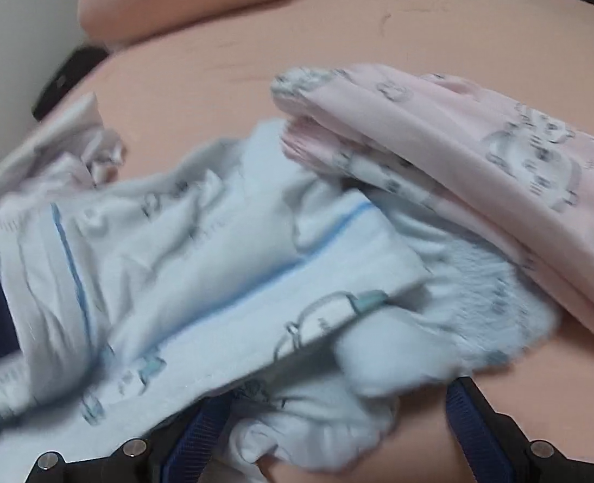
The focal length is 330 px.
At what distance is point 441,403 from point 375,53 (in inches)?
13.68

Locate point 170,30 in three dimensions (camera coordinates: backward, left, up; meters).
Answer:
(-0.632, 0.320, 0.519)

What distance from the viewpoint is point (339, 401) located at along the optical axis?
10.2cm

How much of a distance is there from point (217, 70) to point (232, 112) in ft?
0.591

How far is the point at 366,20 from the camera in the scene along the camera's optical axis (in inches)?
15.97

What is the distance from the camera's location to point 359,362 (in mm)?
90

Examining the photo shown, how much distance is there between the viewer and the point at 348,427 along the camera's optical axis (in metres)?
0.099

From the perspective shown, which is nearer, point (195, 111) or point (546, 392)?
point (546, 392)

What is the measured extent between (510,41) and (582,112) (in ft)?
0.610

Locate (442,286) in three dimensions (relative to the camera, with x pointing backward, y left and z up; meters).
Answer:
(-0.111, -0.053, -0.016)

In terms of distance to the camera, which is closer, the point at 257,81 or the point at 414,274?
the point at 414,274

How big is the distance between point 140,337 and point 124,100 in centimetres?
48.1

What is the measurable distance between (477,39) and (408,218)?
372 mm

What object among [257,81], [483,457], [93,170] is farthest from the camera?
[257,81]

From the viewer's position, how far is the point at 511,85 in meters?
0.238

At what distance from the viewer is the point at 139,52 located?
64.8cm

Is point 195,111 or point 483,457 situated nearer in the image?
point 483,457

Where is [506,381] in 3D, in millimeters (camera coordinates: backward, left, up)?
(-105, -86, -56)

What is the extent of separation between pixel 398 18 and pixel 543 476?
0.534m

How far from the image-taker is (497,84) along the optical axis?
0.241 m

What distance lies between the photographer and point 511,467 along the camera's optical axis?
0.050m

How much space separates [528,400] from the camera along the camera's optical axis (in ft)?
0.320

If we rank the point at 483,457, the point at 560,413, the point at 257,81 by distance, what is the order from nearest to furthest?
1. the point at 483,457
2. the point at 560,413
3. the point at 257,81
